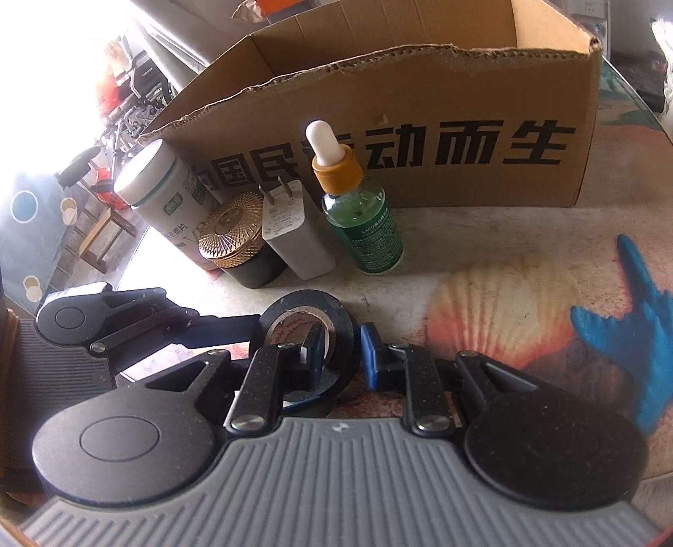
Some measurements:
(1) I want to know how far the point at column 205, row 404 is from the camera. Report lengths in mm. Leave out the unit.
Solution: 64
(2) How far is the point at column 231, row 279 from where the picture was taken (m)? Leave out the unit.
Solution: 0.238
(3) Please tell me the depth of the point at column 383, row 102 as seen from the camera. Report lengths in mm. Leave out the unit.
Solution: 139
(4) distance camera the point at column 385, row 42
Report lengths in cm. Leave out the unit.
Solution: 28.8
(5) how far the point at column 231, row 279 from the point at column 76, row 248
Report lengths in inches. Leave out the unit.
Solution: 87.8
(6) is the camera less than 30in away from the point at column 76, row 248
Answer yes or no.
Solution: no
